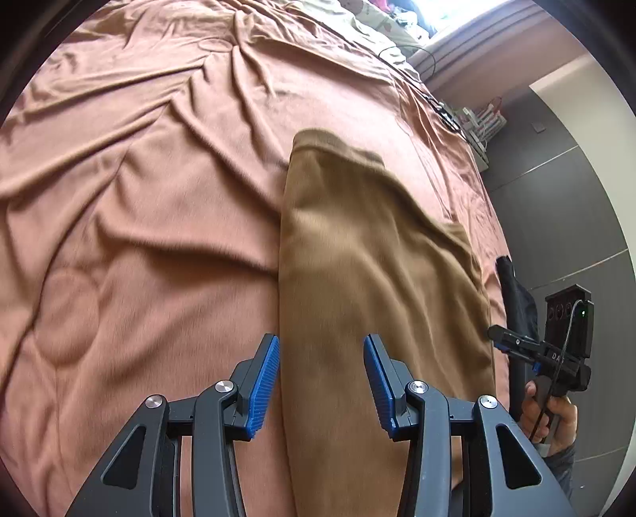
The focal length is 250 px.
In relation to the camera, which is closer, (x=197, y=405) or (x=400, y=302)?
(x=197, y=405)

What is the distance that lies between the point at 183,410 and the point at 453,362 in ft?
0.761

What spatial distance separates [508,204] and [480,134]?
0.508 metres

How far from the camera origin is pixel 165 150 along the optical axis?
12.8cm

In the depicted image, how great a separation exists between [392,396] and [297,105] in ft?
0.939

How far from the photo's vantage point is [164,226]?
0.373ft

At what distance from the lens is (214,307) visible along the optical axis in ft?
0.404

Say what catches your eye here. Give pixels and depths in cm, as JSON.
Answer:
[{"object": "black cloth", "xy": [517, 294], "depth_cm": 42.3}, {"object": "rumpled pink-brown bedspread", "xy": [139, 223], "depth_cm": 10.6}]

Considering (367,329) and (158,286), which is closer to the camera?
(158,286)

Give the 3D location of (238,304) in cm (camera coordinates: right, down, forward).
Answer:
(-4.6, 1.6, 13.1)

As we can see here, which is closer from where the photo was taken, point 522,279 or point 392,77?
point 392,77

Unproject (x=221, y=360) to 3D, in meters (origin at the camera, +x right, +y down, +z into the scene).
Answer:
(-0.052, 0.045, 0.116)

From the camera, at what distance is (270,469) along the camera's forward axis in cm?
10.7

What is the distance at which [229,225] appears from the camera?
0.462 ft

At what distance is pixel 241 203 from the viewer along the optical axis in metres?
0.152

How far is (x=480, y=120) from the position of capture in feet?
3.738

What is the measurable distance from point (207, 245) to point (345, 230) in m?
0.092

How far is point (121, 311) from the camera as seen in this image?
0.090 metres
